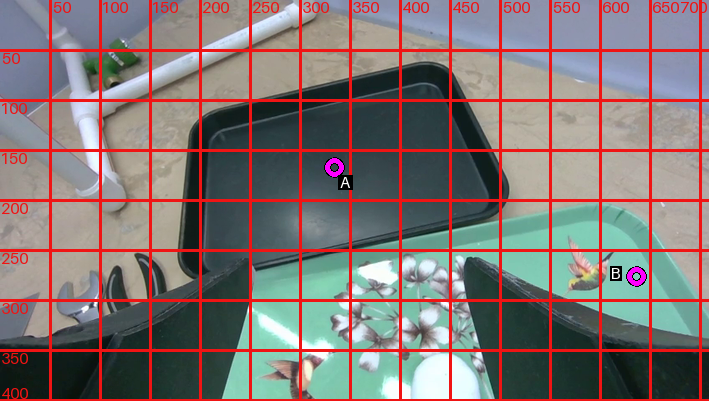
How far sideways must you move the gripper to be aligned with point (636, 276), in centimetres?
Right: 24.6 centimetres.
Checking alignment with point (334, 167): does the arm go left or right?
Left.
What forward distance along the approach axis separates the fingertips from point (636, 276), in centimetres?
8.9 centimetres.
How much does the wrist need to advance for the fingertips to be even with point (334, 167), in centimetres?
24.4 centimetres.
